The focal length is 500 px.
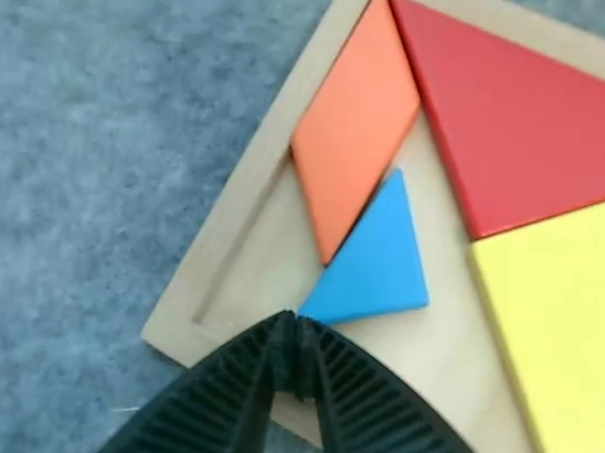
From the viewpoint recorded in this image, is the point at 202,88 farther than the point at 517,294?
Yes

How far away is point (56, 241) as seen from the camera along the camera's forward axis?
14.5cm

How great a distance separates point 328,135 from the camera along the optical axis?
5.04 inches

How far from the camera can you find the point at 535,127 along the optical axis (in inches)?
4.70

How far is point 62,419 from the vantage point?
135mm

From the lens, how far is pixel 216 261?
12.8 cm

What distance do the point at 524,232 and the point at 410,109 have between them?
41mm

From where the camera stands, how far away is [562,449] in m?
0.107

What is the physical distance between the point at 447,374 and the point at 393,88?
2.87 inches

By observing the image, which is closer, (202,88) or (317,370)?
(317,370)

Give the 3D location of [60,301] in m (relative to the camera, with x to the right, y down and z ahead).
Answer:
(-0.067, 0.021, 0.141)

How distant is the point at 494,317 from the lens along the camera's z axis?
115mm

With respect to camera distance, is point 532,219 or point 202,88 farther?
point 202,88

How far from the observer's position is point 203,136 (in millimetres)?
144

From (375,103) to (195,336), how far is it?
2.95 inches

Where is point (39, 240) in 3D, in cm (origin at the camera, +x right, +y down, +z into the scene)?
(-7.5, 0.4, 14.6)

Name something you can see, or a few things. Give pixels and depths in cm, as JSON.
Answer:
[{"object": "small blue triangle", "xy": [377, 268], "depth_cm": 11.9}, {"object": "large yellow triangle", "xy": [586, 322], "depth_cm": 11.0}, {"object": "orange parallelogram", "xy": [354, 139], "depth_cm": 12.7}, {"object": "large red triangle", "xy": [515, 123], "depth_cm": 12.0}, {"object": "square wooden tray", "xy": [240, 256], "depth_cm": 13.3}]

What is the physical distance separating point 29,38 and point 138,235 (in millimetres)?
74
